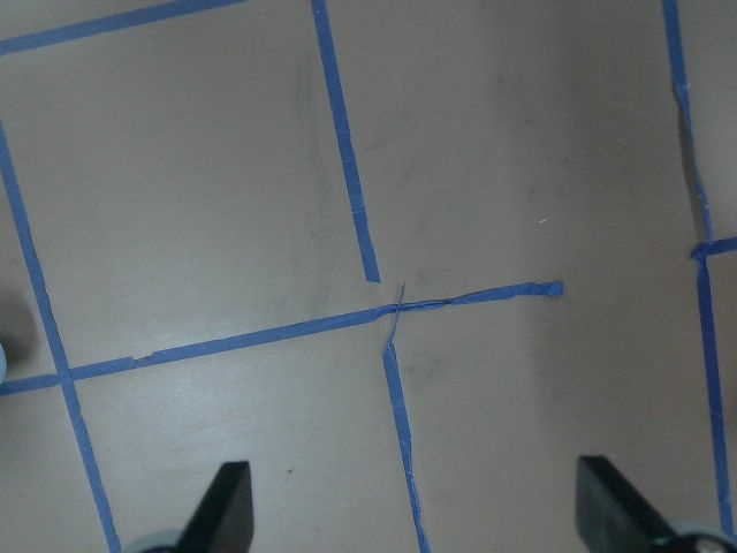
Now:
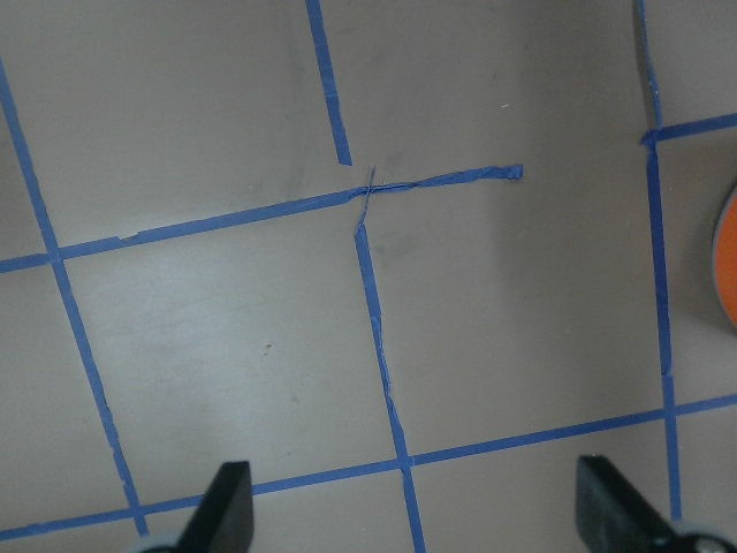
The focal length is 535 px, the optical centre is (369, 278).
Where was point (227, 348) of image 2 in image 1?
hidden
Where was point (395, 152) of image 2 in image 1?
[426, 269]
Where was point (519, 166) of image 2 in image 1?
[560, 282]
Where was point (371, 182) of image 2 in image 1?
[400, 300]
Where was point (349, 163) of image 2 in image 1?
[377, 280]
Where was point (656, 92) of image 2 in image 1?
[706, 205]
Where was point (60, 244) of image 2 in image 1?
[71, 365]
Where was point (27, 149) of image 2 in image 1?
[39, 267]
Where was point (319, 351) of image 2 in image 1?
[344, 477]
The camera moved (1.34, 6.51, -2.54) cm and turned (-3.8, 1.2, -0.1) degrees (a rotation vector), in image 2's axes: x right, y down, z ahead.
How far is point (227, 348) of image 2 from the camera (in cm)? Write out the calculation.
Same point in image 1: hidden, so can't triangulate
Depth by eye ≈ 44.6 cm
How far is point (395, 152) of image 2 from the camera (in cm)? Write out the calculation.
Same point in image 1: (426, 269)
Lens distortion: small
With the camera's turn undone = (426, 269) rotated by (3.8, -1.2, 0.1) degrees = (415, 234)
Shift in y = 234 - 152 = 82 px
Pixels from centre = 234 - 278 = -44 px
Depth = (focal length · move down - pixels from centre · move ahead) / shift = (535 · 6.51 - (-44) · (-2.54)) / 82 = (3482.85 - 111.76) / 82 = 3371.09 / 82 = 41.1 cm
